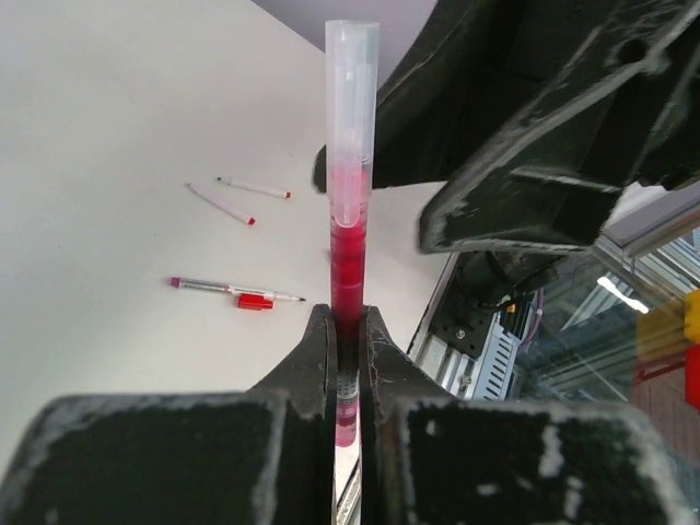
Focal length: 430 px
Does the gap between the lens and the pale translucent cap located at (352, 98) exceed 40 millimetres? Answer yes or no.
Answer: Yes.
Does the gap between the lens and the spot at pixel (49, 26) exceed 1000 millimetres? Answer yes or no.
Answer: No.
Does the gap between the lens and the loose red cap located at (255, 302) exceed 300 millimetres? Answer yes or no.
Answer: Yes.
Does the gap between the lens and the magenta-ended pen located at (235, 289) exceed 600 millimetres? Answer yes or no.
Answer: No.
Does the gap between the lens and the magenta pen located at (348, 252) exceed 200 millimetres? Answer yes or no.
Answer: No.
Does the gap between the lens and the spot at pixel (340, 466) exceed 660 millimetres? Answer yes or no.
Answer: No.
